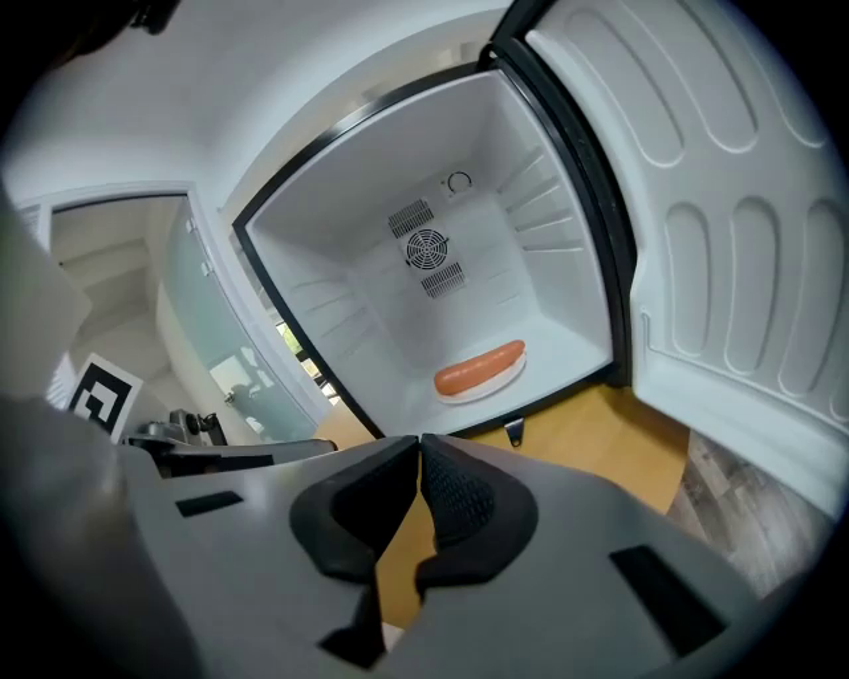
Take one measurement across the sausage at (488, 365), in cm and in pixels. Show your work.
Actual size ≈ 16.3 cm
Opposite edges: (435, 387), (522, 352)
Size in pixels = √((522 - 435)² + (387 - 352)²) = 94 px
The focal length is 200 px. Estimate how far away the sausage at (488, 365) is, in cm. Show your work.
Depth = focal length · actual size / size in pixels = 200 · 16.3 / 94 = 34.7 cm
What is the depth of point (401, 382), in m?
0.42
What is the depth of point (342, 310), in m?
0.33
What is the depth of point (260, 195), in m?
0.18
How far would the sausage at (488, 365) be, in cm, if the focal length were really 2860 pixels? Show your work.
Depth = focal length · actual size / size in pixels = 2860 · 16.3 / 94 = 495.9 cm
